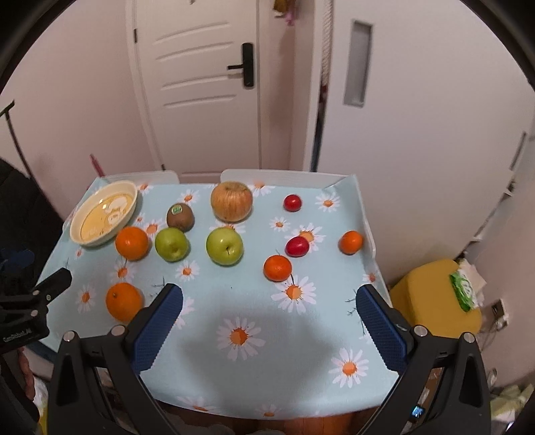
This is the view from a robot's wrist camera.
Question: If the orange near (123, 298) were slid straight up to the top edge of the photo, would it still be in the right half?
Answer: No.

Question: In a left-right mirrored copy of the photo, which side of the orange near (123, 298) is the small red fruit near (298, 245) on, right or left?
Answer: Left.

